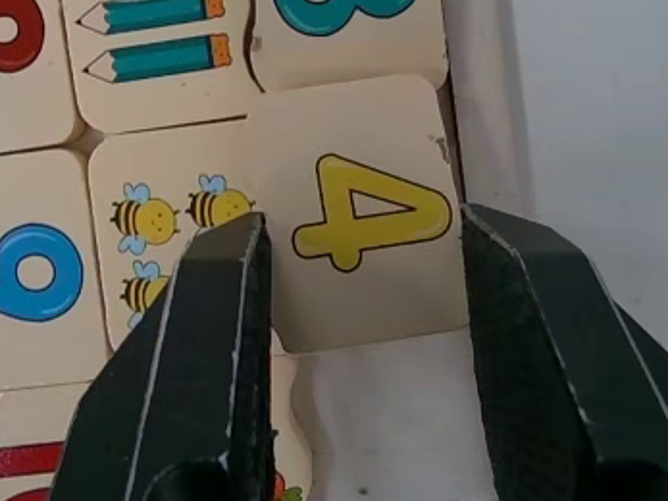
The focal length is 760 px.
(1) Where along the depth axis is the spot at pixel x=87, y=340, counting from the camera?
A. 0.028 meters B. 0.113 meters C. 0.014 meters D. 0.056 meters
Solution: B.
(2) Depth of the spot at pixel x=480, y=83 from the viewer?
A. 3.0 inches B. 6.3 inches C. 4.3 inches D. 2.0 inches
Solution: C.
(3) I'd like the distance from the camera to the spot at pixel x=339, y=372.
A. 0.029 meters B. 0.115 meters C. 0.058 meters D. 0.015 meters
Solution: B.
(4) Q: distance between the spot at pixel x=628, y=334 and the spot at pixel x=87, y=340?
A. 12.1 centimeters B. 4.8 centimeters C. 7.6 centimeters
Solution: C.
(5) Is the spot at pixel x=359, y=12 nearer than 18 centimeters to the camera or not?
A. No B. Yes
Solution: B.
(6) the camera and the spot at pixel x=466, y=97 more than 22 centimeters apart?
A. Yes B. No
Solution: B.
